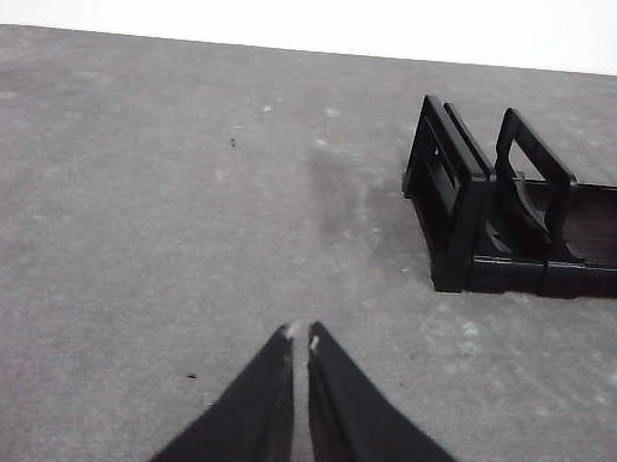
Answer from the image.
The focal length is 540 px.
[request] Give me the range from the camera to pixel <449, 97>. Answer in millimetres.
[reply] The depth is 612 mm.
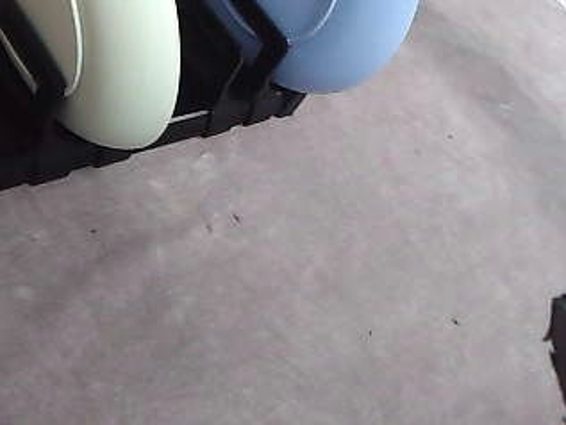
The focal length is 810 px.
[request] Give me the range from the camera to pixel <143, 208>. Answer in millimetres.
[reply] The depth is 481 mm.
